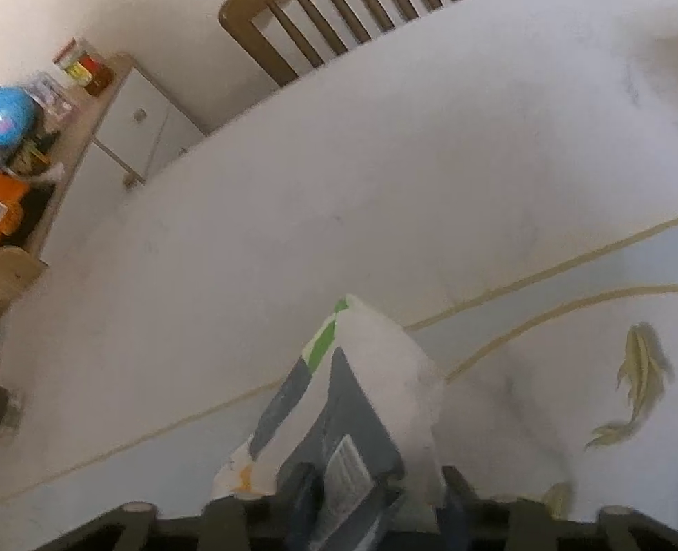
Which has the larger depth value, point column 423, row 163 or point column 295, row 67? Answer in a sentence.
Out of point column 423, row 163 and point column 295, row 67, the one further from the camera is point column 295, row 67.
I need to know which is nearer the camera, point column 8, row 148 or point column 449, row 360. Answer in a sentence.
Between point column 8, row 148 and point column 449, row 360, the lens is nearest to point column 449, row 360.
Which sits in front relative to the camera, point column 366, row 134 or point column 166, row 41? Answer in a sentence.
Of point column 366, row 134 and point column 166, row 41, nearest the camera position is point column 366, row 134.
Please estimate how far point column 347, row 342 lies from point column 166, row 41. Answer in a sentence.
In the real scene, point column 347, row 342 and point column 166, row 41 are separated by 1076 millimetres, point to point.
